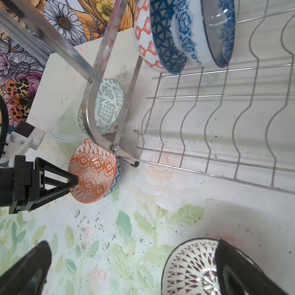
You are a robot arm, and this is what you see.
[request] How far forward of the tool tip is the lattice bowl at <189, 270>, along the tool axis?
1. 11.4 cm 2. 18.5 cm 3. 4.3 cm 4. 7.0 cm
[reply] 4. 7.0 cm
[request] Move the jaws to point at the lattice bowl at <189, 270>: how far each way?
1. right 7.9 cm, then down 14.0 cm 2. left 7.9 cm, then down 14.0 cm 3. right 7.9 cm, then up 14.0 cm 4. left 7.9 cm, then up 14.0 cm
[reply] 1. right 7.9 cm, then down 14.0 cm
